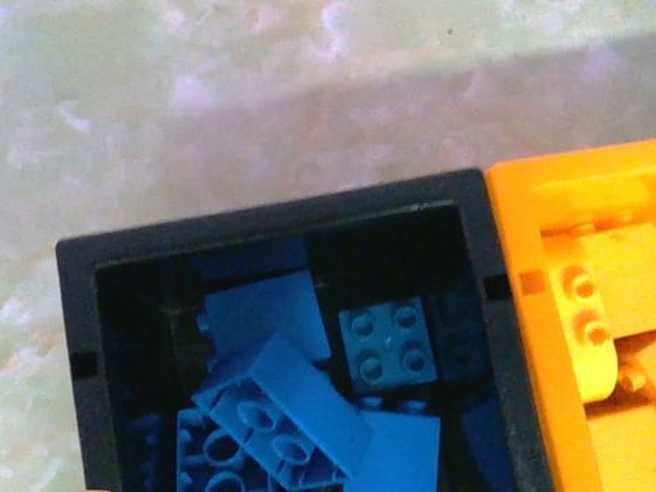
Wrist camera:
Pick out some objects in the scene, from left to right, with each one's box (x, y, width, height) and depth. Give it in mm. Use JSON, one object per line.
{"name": "blue toy brick", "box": [193, 334, 178, 158], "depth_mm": 161}
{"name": "blue toy brick", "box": [204, 271, 126, 91], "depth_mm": 187}
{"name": "blue toy brick", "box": [338, 297, 99, 96], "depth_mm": 200}
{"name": "blue toy brick", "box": [425, 289, 65, 92], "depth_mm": 168}
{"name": "orange toy brick", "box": [544, 236, 74, 167], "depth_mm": 185}

